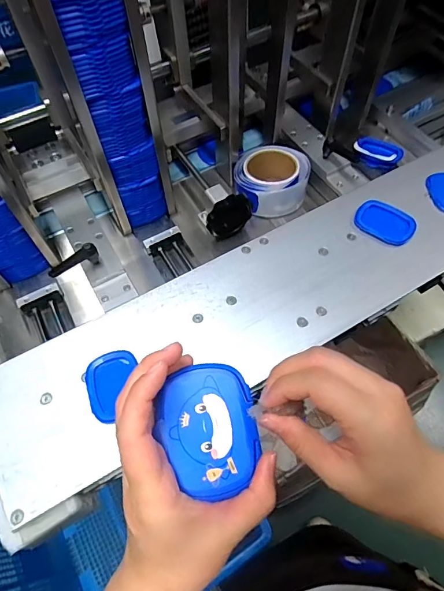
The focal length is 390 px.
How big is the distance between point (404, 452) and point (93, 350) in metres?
0.369

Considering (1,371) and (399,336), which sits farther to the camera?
(399,336)

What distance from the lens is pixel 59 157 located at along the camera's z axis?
616 mm

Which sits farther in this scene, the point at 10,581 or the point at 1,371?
the point at 10,581

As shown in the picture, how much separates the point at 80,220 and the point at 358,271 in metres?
0.407

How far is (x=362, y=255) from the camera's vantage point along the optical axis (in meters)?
0.535

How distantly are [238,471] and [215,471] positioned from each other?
14 mm

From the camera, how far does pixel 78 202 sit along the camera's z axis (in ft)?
1.951

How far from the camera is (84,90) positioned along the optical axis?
1.385ft

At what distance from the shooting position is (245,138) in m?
0.733

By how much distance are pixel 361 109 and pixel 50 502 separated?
0.760 metres

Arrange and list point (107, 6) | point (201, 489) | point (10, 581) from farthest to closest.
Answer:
point (10, 581) > point (107, 6) > point (201, 489)

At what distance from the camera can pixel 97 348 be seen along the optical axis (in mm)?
479

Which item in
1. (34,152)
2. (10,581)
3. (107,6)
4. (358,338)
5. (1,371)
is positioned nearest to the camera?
(107,6)

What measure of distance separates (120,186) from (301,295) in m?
0.292

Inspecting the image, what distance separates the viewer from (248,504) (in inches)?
8.93

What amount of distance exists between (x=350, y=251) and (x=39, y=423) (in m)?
0.446

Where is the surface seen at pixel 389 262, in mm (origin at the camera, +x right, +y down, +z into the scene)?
(230, -46, 534)

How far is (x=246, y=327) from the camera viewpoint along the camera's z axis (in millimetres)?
490

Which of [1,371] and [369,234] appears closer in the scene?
[1,371]

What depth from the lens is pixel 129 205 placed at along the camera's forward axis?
1.899 feet

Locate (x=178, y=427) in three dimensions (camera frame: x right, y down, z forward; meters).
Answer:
(-0.028, 0.084, 0.248)

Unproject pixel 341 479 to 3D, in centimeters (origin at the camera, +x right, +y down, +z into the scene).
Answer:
(7.1, 10.8, 22.9)
